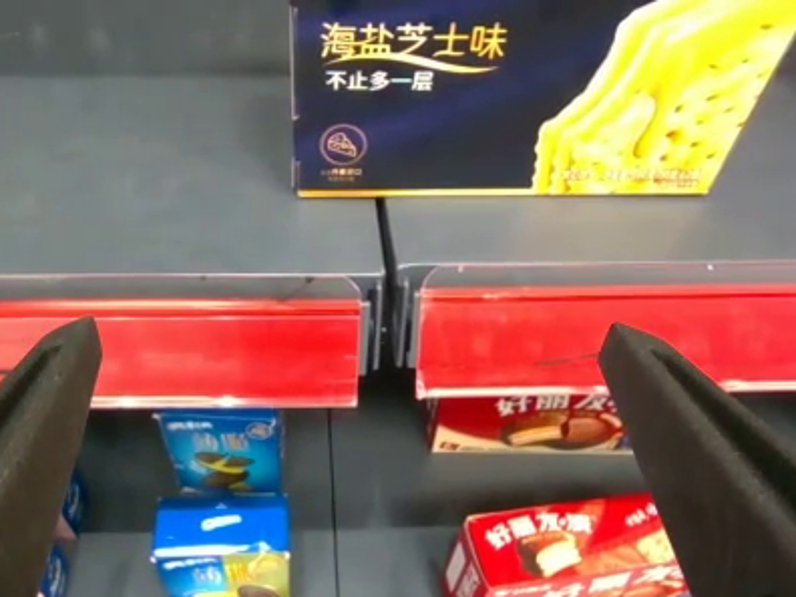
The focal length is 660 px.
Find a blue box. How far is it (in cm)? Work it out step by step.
Position in the image: (220, 555)
Opposite edges: (153, 558), (288, 555)
Size in pixels = √((288 − 153)² + (558 − 555)²) = 135 px
Real size ≈ 9.6 cm
Distance from the camera = focal length × real size ÷ size in pixels = 660 × 9.6 ÷ 135 = 46.9 cm
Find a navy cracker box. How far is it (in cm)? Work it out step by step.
Position in the image: (479, 97)
Opposite edges: (294, 98), (756, 98)
Size in pixels = 756 − 294 = 462 px
Real size ≈ 15.3 cm
Distance from the camera = focal length × real size ÷ size in pixels = 660 × 15.3 ÷ 462 = 21.9 cm
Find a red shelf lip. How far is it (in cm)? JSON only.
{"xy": [197, 352], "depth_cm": 22.9}
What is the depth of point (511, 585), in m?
0.46
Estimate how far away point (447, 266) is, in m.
0.22
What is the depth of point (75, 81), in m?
0.32
